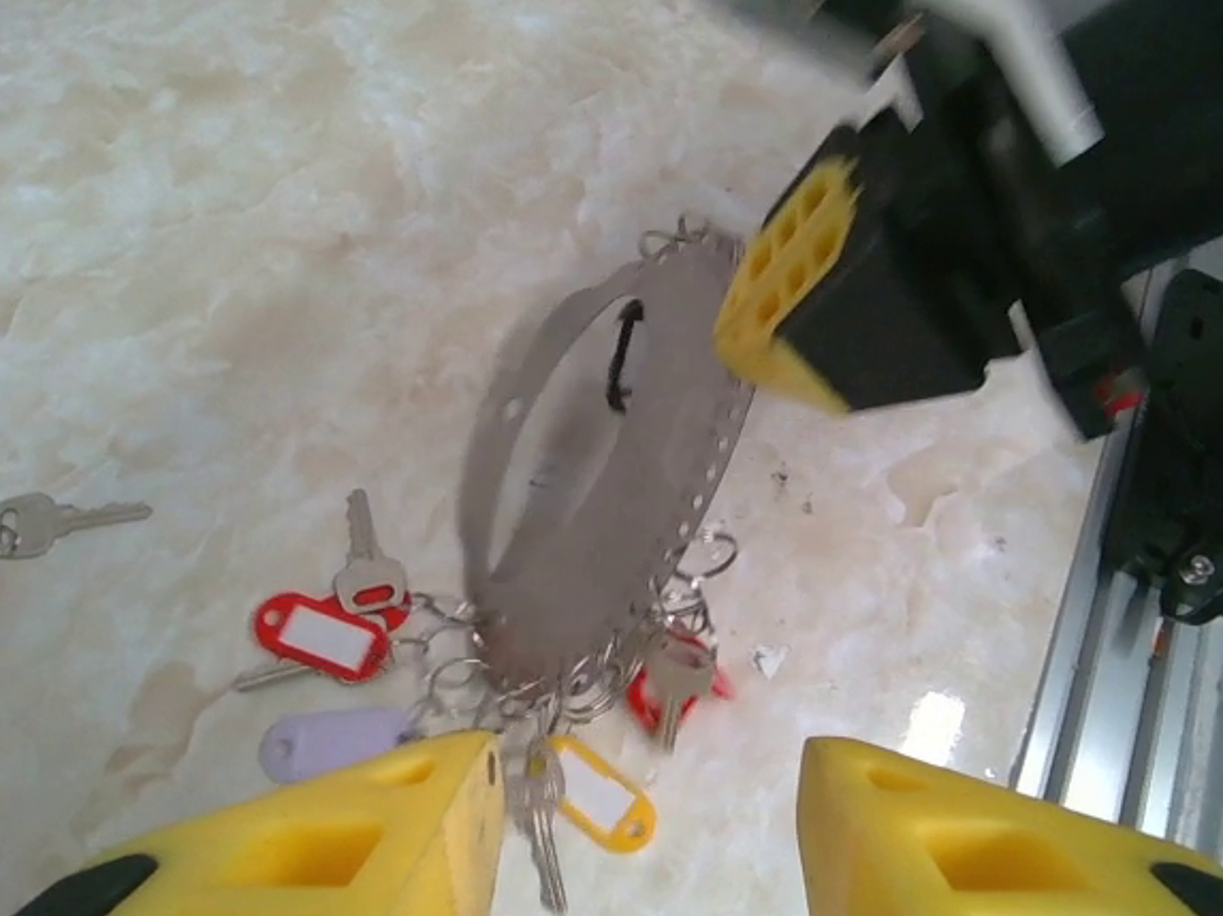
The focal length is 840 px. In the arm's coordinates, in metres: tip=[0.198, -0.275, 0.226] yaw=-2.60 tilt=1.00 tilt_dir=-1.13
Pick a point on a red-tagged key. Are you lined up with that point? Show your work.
Red-tagged key: pixel (306, 630)
Going straight down, the gripper lands at: (545, 901)
Error right in the image ≈ -0.093 m
Error up in the image ≈ 0.086 m
Image right, in the arm's axes = (cos(yaw), sin(yaw)) = (cos(-2.60), sin(-2.60)) = (-0.857, -0.516)
Image up, in the arm's axes = (-sin(yaw), cos(yaw)) = (0.516, -0.857)
Move = error right × image right + error up × image up = -0.093 × (-0.857, -0.516) + 0.086 × (0.516, -0.857) = (0.124, -0.026) m
New position = tip + move = (0.198, -0.275) + (0.124, -0.026) = (0.322, -0.301) m
Distance to move = √(0.124² + (-0.026)²) = 0.127 m
Lined up (within 0.02 m)? 0.127 ≥ 0.02, so no
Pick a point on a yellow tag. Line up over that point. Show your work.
Yellow tag: pixel (605, 803)
Going straight down, the gripper lands at: (545, 901)
Error right in the image ≈ 0.019 m
Error up in the image ≈ 0.031 m
Image right, in the arm's axes = (cos(yaw), sin(yaw)) = (cos(-2.60), sin(-2.60)) = (-0.857, -0.516)
Image up, in the arm's axes = (-sin(yaw), cos(yaw)) = (0.516, -0.857)
Move = error right × image right + error up × image up = 0.019 × (-0.857, -0.516) + 0.031 × (0.516, -0.857) = (0.000, -0.036) m
New position = tip + move = (0.198, -0.275) + (0.000, -0.036) = (0.198, -0.311) m
Distance to move = √(0.000² + (-0.036)²) = 0.036 m
Lined up already (within 0.02 m)? 0.036 ≥ 0.02, so no
